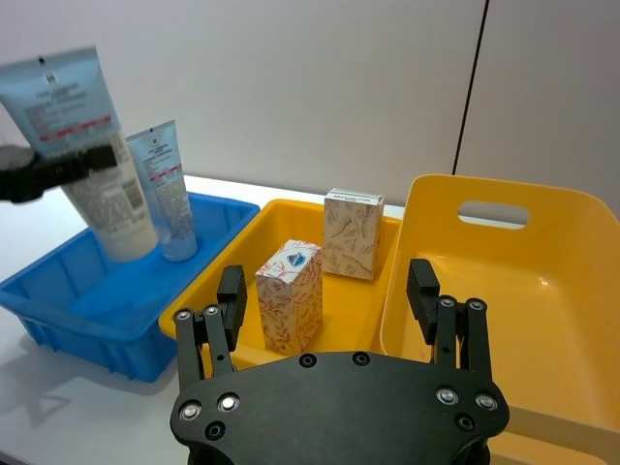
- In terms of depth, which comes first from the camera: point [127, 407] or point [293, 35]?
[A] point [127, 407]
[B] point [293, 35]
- A
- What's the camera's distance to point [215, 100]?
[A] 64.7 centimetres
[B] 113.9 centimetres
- A
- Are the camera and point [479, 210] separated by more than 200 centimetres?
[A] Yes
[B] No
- B
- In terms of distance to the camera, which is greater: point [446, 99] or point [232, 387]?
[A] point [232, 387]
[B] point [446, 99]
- B
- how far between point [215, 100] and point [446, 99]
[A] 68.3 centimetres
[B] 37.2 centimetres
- B
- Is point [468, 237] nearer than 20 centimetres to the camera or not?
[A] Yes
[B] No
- B
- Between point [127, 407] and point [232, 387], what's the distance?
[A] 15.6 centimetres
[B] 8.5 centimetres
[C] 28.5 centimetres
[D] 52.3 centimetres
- C
